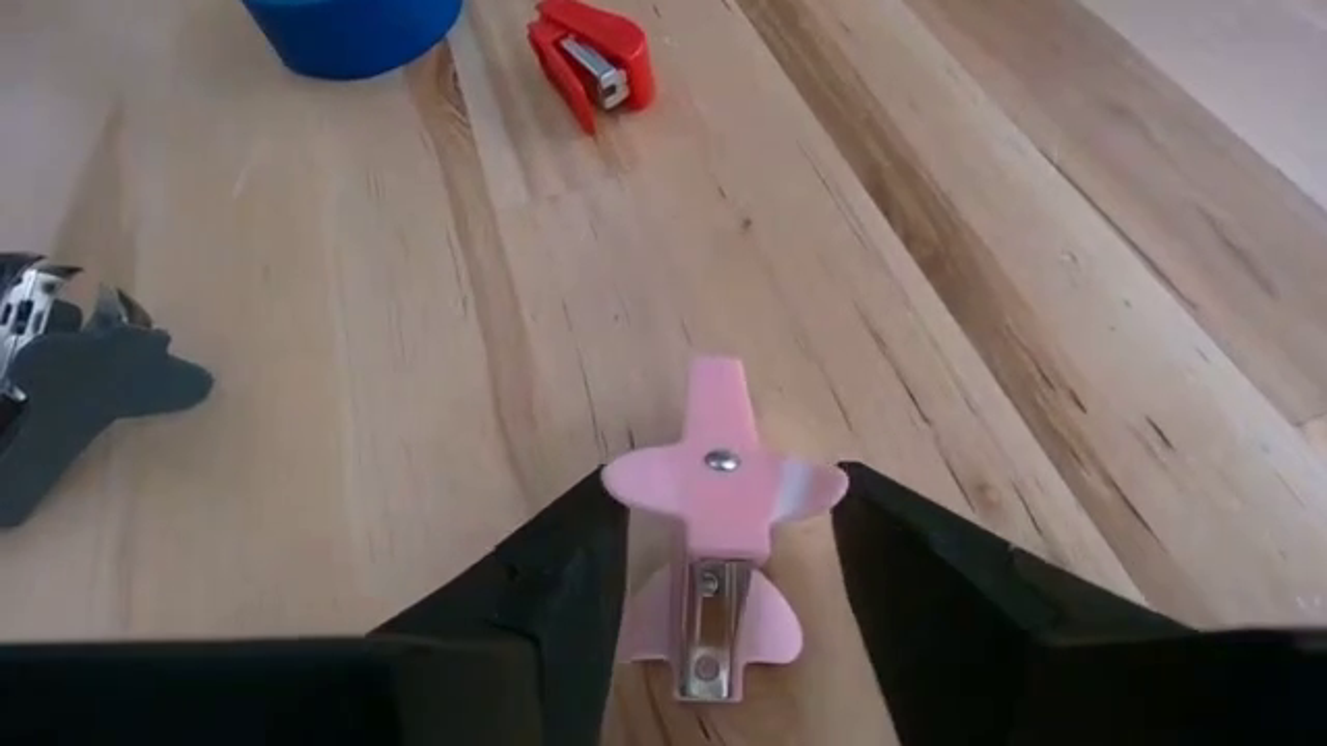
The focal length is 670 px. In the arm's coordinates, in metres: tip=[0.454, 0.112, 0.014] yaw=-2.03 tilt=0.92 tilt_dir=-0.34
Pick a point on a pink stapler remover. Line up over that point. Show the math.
Pink stapler remover: at (716, 543)
Going straight down, the gripper lands at: (738, 487)
Error right in the picture ~ -0.002 m
Error up in the picture ~ -0.017 m
Picture right, in the arm's axes = (cos(yaw), sin(yaw)) = (cos(-2.03), sin(-2.03)) = (-0.443, -0.896)
Picture up, in the arm's axes = (-sin(yaw), cos(yaw)) = (0.896, -0.443)
Move = error right * picture right + error up * picture up = -0.002 * (-0.443, -0.896) + (-0.017) * (0.896, -0.443) = (-0.014, 0.009) m
Goal = tip + move = (0.454, 0.112) + (-0.014, 0.009) = (0.440, 0.121) m
Distance to move = sqrt((-0.014)**2 + 0.009**2) = 0.017 m
Lined up to begin with (within 0.02 m)? 0.017 < 0.02, so yes
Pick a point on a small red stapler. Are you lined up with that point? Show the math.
Small red stapler: at (591, 52)
Going straight down, the gripper lands at: (738, 487)
Error right in the picture ~ -0.033 m
Error up in the picture ~ 0.128 m
Picture right, in the arm's axes = (cos(yaw), sin(yaw)) = (cos(-2.03), sin(-2.03)) = (-0.443, -0.896)
Picture up, in the arm's axes = (-sin(yaw), cos(yaw)) = (0.896, -0.443)
Move = error right * picture right + error up * picture up = -0.033 * (-0.443, -0.896) + 0.128 * (0.896, -0.443) = (0.129, -0.027) m
Goal = tip + move = (0.454, 0.112) + (0.129, -0.027) = (0.583, 0.085) m
Distance to move = sqrt(0.129**2 + (-0.027)**2) = 0.132 m
Lined up (within 0.02 m)? 0.132 >= 0.02, so no
